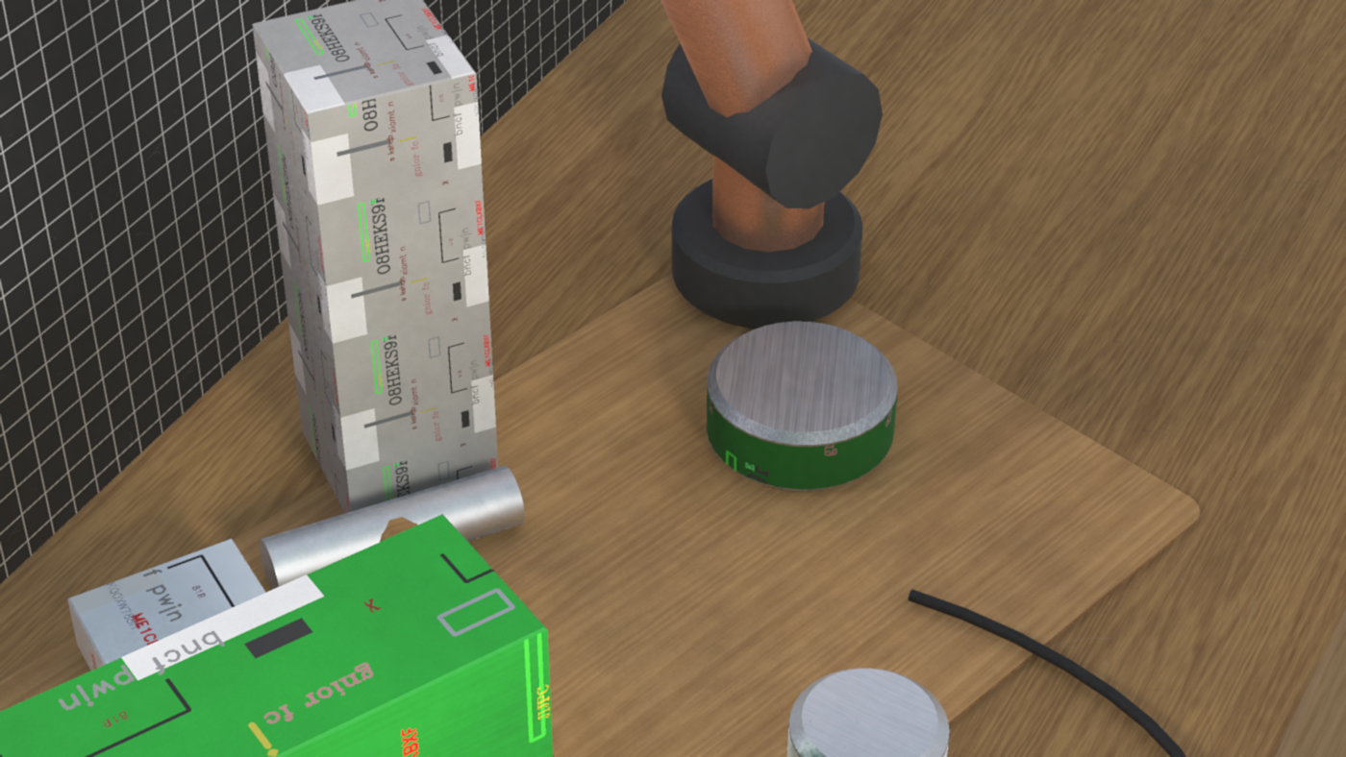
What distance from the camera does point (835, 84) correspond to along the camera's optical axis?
1122mm

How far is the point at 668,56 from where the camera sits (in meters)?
1.382

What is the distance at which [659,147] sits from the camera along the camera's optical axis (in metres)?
1.314

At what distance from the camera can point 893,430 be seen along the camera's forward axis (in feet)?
3.677

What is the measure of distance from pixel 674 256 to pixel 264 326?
52.4 cm

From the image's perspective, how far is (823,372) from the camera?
111.4 centimetres

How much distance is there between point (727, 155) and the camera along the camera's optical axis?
114.7cm

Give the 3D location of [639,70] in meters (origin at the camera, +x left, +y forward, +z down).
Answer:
(0.018, 1.371, -0.169)

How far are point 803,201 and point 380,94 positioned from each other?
0.857ft

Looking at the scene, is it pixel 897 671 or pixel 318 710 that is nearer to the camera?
pixel 318 710

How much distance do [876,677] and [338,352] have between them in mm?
297

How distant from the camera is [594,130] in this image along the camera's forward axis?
4.351 feet

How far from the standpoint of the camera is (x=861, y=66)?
1.374 meters

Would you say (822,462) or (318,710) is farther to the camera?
(822,462)

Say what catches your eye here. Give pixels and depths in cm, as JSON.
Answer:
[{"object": "can", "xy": [801, 406], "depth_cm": 109.6}]

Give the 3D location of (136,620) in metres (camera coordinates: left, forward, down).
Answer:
(0.216, 1.003, 0.097)

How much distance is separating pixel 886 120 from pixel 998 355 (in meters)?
0.202
